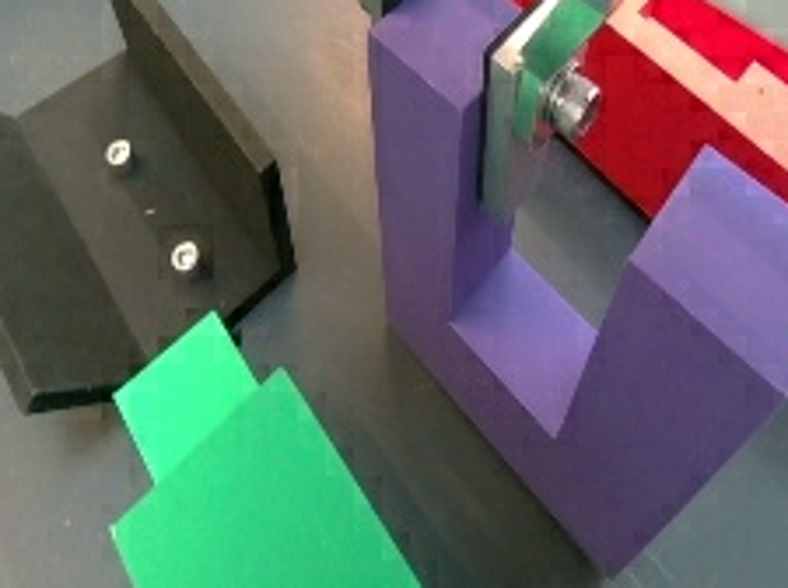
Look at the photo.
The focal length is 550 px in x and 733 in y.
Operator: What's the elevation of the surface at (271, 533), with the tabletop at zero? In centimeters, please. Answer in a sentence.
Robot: Its height is 10.0 cm.
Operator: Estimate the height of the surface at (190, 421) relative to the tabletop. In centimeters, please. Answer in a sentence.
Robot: Its height is 4.5 cm.
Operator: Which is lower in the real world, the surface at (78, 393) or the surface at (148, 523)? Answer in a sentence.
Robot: The surface at (78, 393) is lower.
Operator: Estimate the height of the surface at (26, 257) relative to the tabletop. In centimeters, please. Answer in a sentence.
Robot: Its height is 2.6 cm.
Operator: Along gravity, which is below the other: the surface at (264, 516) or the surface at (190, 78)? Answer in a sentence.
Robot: It's the surface at (190, 78).
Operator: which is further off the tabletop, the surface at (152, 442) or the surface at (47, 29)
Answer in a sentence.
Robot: It's the surface at (152, 442).
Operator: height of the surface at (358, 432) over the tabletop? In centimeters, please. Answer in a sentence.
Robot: It's 0.0 cm up.
